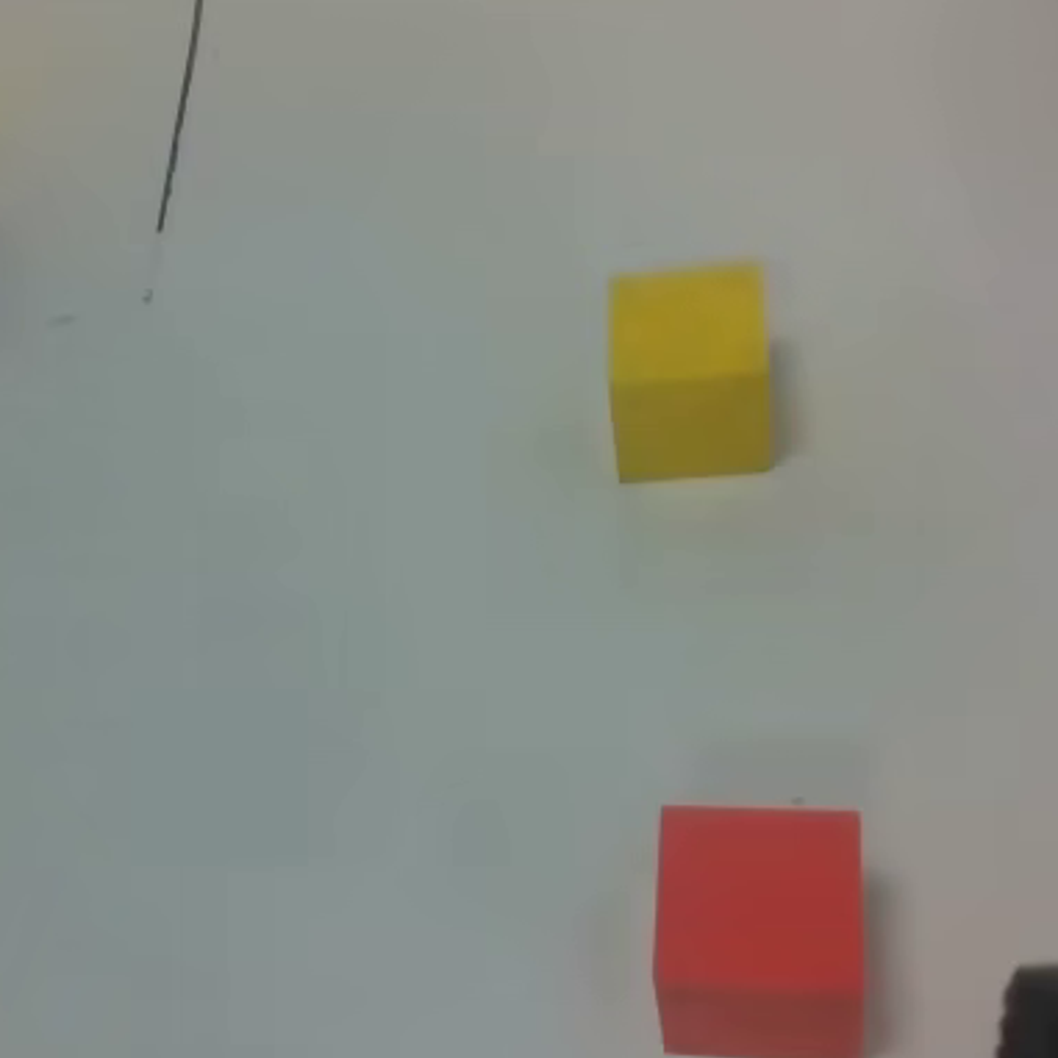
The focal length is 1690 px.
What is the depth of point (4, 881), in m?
0.390
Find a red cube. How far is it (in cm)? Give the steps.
Location: (759, 928)
Opposite edges: (657, 932), (865, 938)
Apparent size = sqrt((865 - 657)^2 + (938 - 932)^2) = 208 px
Actual size: about 3.7 cm
Distance from the camera = focal length * actual size / apparent size = 1690 * 3.7 / 208 = 30.1 cm
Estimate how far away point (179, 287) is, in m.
0.507
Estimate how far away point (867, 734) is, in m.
0.372
